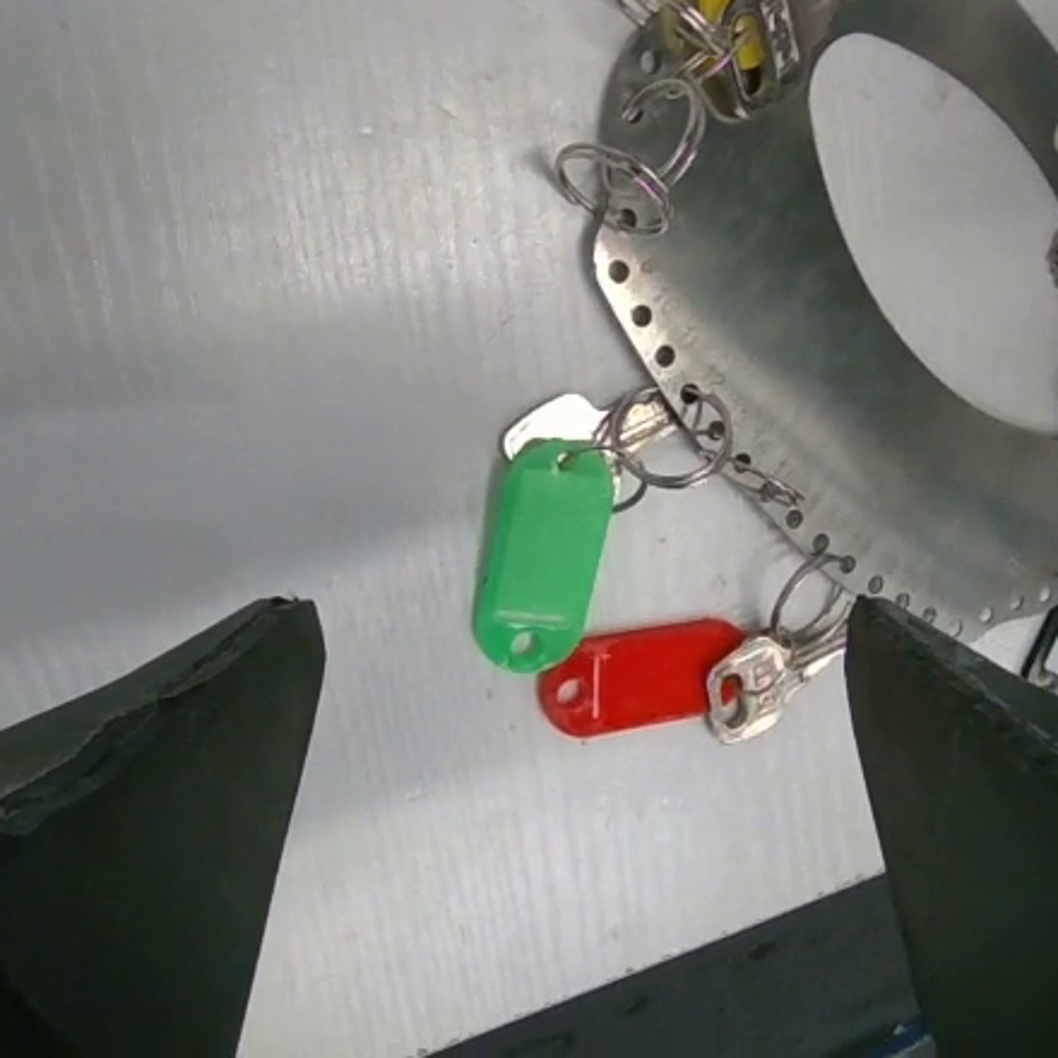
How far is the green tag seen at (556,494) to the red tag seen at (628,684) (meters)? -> I get 0.047 meters.
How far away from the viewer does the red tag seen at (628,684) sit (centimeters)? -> Around 22.2 centimeters.
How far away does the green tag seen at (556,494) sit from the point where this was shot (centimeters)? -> I'd estimate 20.3 centimeters.
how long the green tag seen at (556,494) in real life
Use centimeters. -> Around 4.9 centimeters long.
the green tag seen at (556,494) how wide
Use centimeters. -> The green tag seen at (556,494): about 2.2 centimeters.
